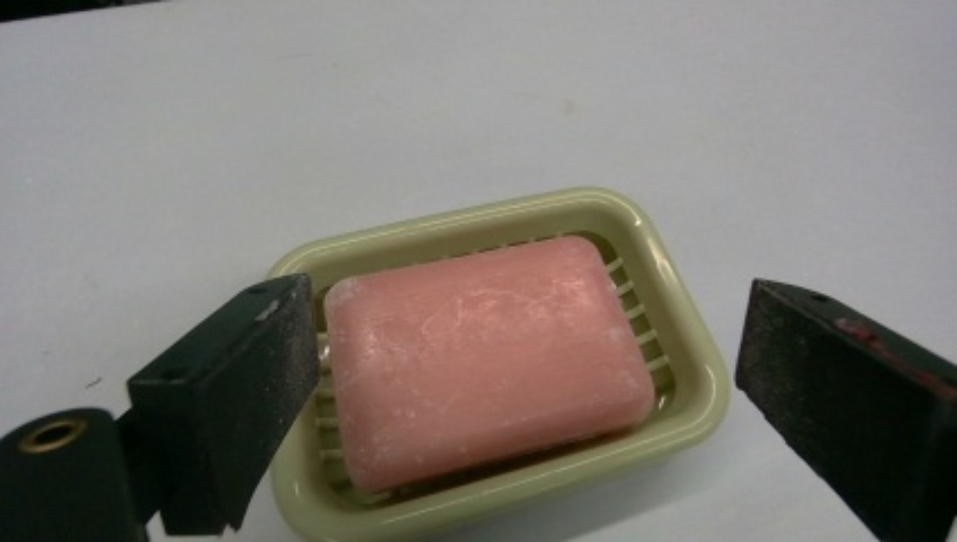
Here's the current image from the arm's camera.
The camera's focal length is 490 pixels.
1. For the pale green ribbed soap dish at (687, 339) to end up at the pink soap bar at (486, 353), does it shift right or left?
Left.
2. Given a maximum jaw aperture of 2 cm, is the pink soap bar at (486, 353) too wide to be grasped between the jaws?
Yes.
